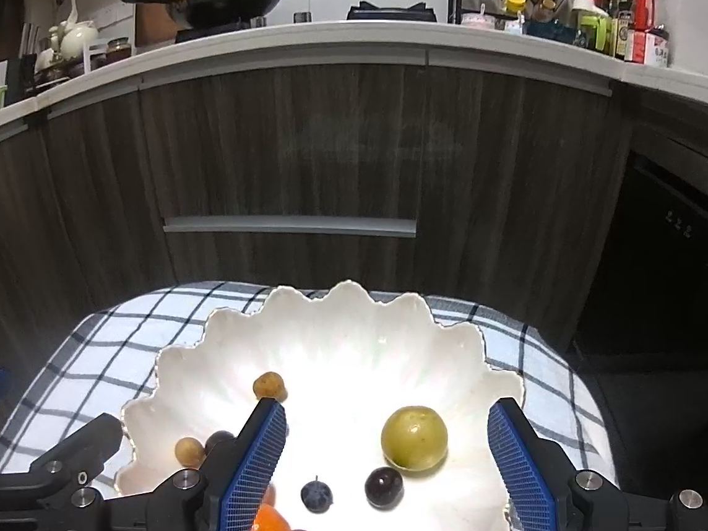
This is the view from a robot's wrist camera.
Give me the depth of the green fruit. Tell me briefly.
Answer:
Approximately 245 mm.
Would a ruler show the green fruit as wider than 30 mm? Reply YES or NO.
Answer:
YES
